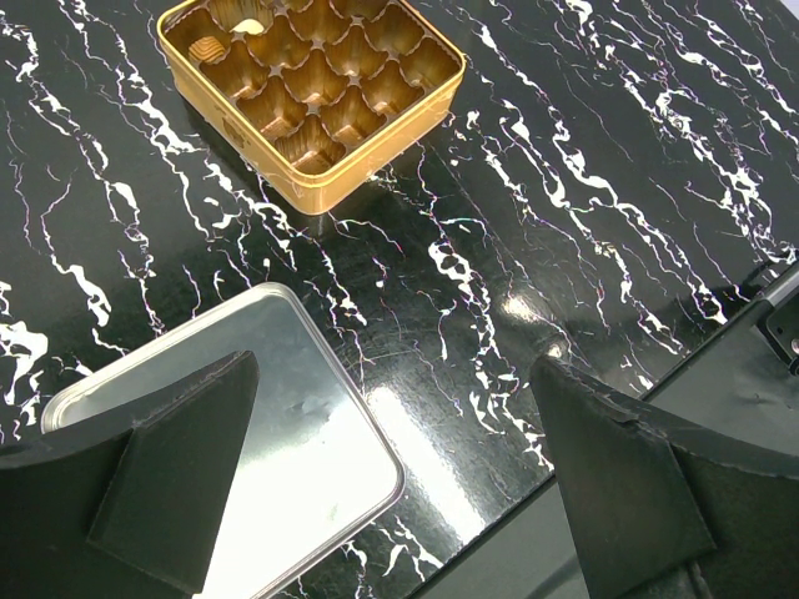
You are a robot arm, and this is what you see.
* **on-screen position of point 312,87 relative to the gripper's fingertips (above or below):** above
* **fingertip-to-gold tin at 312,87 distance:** 32.7 cm
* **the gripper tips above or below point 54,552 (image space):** above
